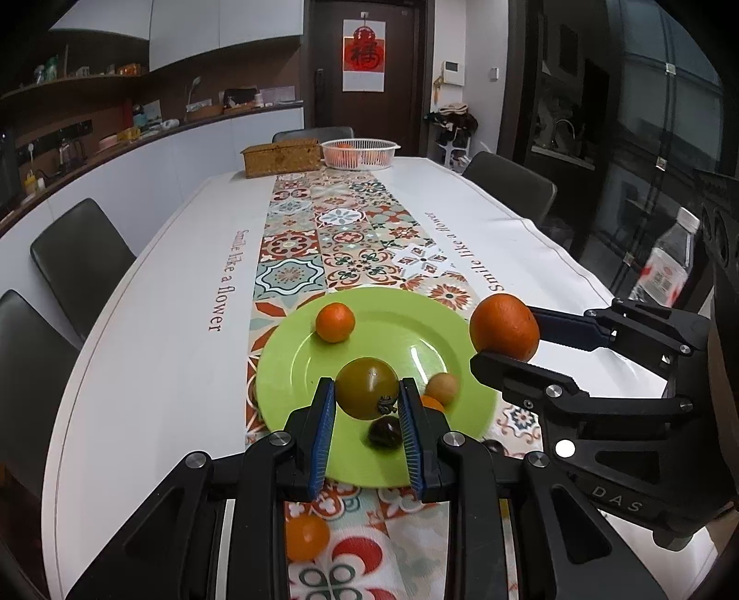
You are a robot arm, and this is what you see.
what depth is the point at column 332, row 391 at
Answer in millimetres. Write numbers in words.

one hundred sixteen millimetres

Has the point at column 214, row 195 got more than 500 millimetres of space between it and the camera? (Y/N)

Y

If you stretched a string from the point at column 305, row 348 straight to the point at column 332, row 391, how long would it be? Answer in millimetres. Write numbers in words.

one hundred seventy-one millimetres

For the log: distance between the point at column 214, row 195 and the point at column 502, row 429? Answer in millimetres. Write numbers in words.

eight hundred eighty-nine millimetres

